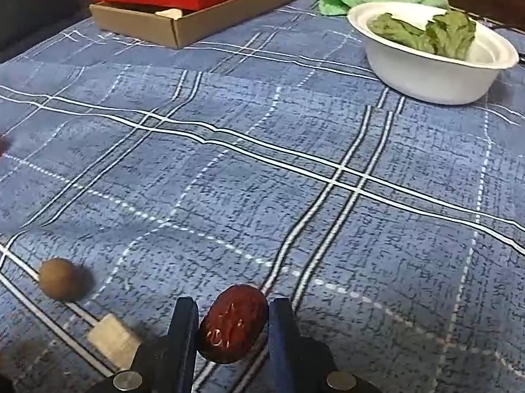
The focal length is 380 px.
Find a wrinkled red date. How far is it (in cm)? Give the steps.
Location: (233, 323)
Opposite edges: (210, 361), (256, 287)
Apparent span = √((256 - 210)² + (361 - 287)²) = 87 px
True span ≈ 2.9 cm
Distance = focal length · true span / apparent span = 380 · 2.9 / 87 = 12.7 cm
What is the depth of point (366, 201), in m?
0.199
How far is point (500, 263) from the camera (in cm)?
15.8
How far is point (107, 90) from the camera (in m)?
0.329
